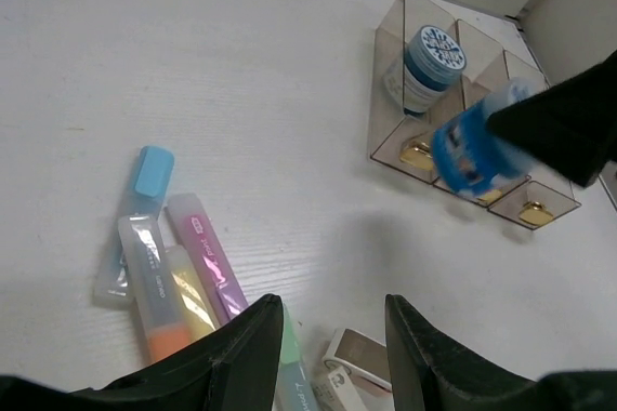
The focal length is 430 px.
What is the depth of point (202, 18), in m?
0.396
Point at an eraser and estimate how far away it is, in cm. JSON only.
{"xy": [362, 355], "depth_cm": 29.7}
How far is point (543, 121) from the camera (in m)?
0.244
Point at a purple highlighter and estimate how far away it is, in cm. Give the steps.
Position in the image: (191, 222)
Edge pixels: (193, 262), (221, 249)
Apparent span = sqrt((221 - 193)^2 + (262 - 249)^2) = 31 px
Actual span: about 2.1 cm
Distance from the camera = focal length * actual span / apparent span = 430 * 2.1 / 31 = 29.1 cm
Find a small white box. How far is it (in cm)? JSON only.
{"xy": [338, 396], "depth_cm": 28.0}
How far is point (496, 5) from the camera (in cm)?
75.6
